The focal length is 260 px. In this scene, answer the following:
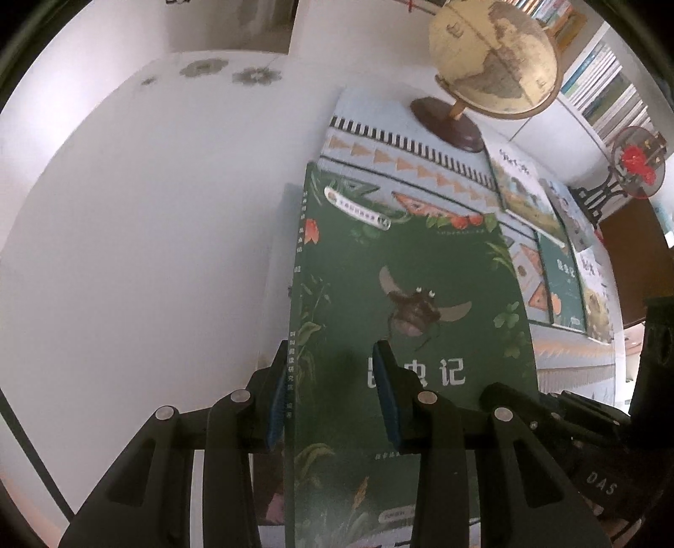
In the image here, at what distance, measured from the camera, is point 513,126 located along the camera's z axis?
15.35 inches

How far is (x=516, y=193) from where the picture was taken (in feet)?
1.037

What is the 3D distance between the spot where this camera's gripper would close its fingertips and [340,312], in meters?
0.019

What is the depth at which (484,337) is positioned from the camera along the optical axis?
141mm

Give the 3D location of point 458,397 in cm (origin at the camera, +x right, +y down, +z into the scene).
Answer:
(7.1, 6.7, 12.7)

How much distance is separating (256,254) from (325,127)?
18.2 centimetres

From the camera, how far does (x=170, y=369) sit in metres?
0.147

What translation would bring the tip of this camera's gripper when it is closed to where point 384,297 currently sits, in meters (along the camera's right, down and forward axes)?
(0.030, -0.025, 0.021)

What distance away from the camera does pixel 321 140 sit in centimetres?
25.6

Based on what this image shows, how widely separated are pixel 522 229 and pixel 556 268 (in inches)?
3.42

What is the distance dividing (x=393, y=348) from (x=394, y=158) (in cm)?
22.6

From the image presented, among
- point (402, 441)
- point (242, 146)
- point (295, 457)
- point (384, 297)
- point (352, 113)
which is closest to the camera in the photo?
point (402, 441)

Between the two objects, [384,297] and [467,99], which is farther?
[467,99]

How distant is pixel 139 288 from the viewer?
160 millimetres

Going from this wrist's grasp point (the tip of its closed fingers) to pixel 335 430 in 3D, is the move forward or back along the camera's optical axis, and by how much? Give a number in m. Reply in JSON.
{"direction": "back", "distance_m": 0.027}

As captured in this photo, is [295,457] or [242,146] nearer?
[295,457]

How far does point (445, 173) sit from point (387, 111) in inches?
5.09

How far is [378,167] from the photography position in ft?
0.849

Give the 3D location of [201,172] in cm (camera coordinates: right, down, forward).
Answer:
(-12.8, -10.3, 20.9)

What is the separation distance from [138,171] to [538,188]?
614mm

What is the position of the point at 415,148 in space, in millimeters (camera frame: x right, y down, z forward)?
(104, -171, 292)

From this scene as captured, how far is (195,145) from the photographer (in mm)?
219

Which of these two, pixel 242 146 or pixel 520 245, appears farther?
pixel 520 245

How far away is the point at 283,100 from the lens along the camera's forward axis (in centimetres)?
27.5

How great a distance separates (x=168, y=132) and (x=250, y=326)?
248 millimetres

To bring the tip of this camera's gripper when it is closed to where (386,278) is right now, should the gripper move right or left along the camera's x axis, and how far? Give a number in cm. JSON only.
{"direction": "right", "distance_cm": 3.2}

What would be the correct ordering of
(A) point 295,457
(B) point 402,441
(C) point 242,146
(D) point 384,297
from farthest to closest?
(C) point 242,146 → (D) point 384,297 → (A) point 295,457 → (B) point 402,441
